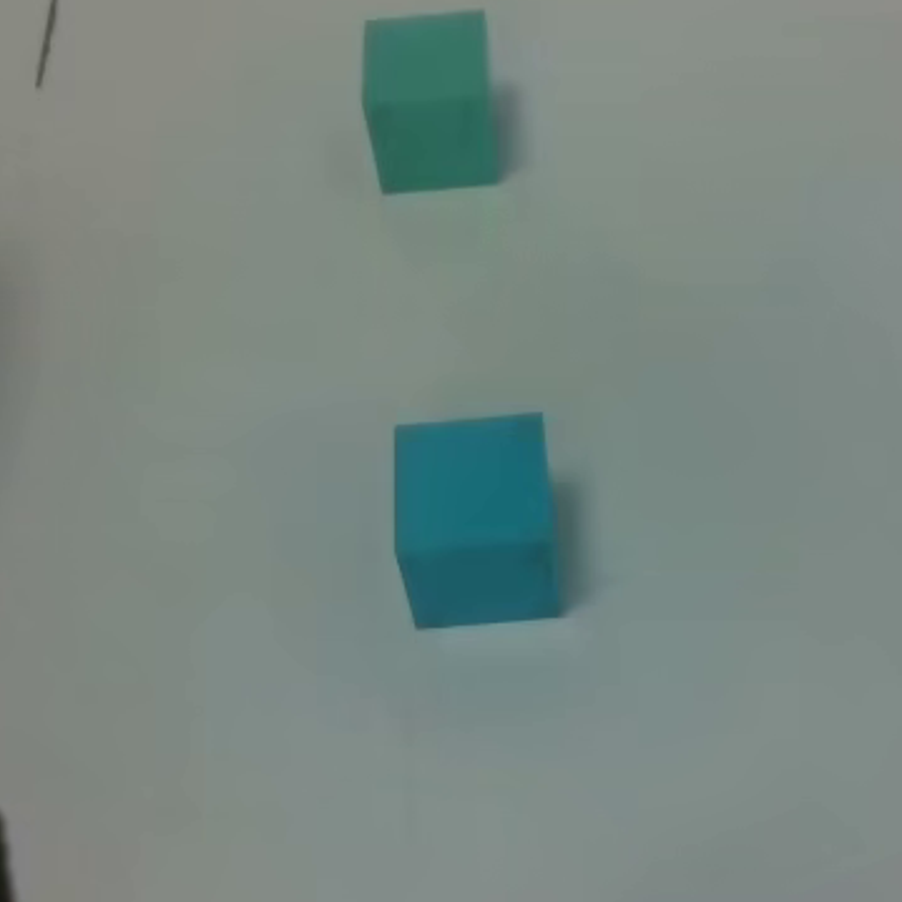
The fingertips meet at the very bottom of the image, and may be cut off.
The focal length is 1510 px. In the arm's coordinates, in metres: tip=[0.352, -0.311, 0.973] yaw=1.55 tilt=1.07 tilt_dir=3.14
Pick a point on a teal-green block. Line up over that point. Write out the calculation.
Teal-green block: pixel (430, 101)
Going straight down, the gripper lands: below the image
Offset right in the image ≈ -0.022 m
Offset up in the image ≈ 0.346 m
Image right, in the arm's axes = (cos(yaw), sin(yaw)) = (cos(1.55), sin(1.55)) = (0.021, 1.000)
Image up, in the arm's axes = (-sin(yaw), cos(yaw)) = (-1.000, 0.021)
Move = offset right · image right + offset up · image up = -0.022 · (0.021, 1.000) + 0.346 · (-1.000, 0.021) = (-0.346, -0.015) m
New position = tip + move = (0.352, -0.311) + (-0.346, -0.015) = (0.006, -0.326) m
Length of the move = √((-0.346)² + (-0.015)²) = 0.346 m
Lined up to begin with (within 0.02 m)? 0.346 ≥ 0.02, so no
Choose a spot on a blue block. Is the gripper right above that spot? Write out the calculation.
Blue block: pixel (478, 516)
Going straight down, the gripper lands: below the image
Offset right in the image ≈ -0.008 m
Offset up in the image ≈ 0.183 m
Image right, in the arm's axes = (cos(yaw), sin(yaw)) = (cos(1.55), sin(1.55)) = (0.021, 1.000)
Image up, in the arm's axes = (-sin(yaw), cos(yaw)) = (-1.000, 0.021)
Move = offset right · image right + offset up · image up = -0.008 · (0.021, 1.000) + 0.183 · (-1.000, 0.021) = (-0.183, -0.004) m
New position = tip + move = (0.352, -0.311) + (-0.183, -0.004) = (0.169, -0.315) m
Length of the move = √((-0.183)² + (-0.004)²) = 0.183 m
Lined up (within 0.02 m)? 0.183 ≥ 0.02, so no
